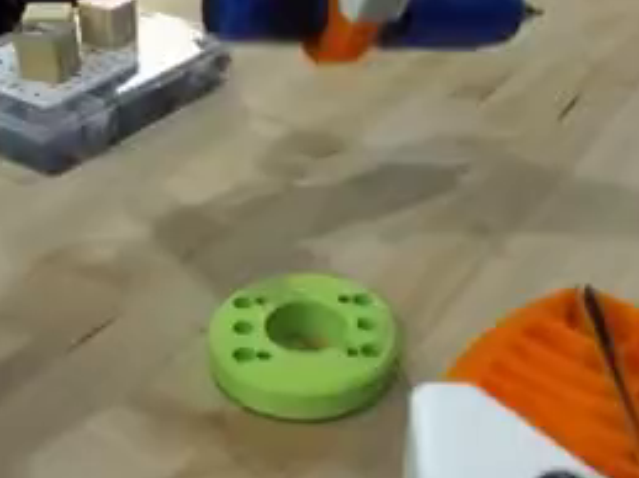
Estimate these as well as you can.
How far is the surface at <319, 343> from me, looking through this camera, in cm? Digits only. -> 43.2
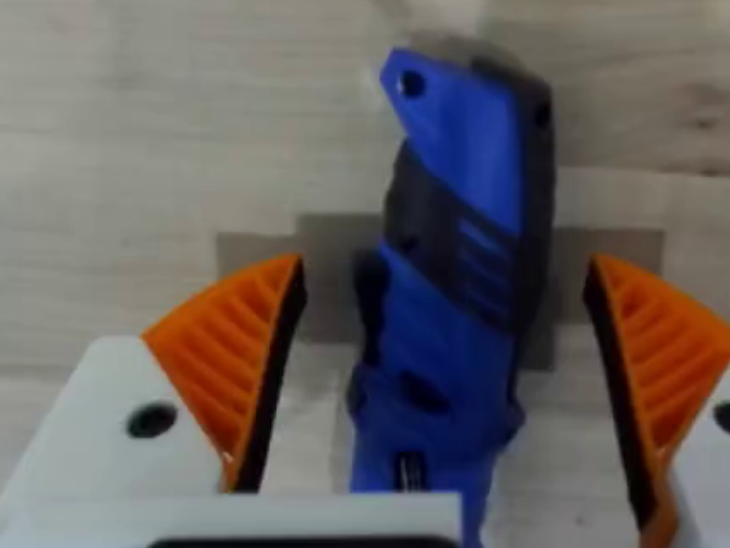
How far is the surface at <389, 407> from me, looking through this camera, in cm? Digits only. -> 19.2
